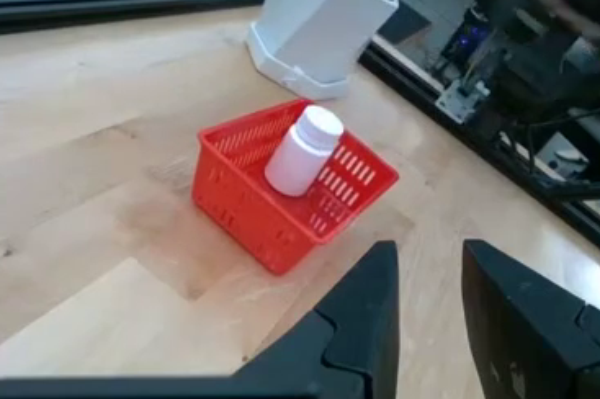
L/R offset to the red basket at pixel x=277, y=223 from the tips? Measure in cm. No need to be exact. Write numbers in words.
Left eight centimetres
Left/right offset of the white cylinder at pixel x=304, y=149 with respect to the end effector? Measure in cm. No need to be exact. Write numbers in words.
Left seven centimetres
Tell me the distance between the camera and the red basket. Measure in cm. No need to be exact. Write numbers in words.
Thirty-five centimetres
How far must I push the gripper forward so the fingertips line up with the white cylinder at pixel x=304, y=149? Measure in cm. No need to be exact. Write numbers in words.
Thirty centimetres
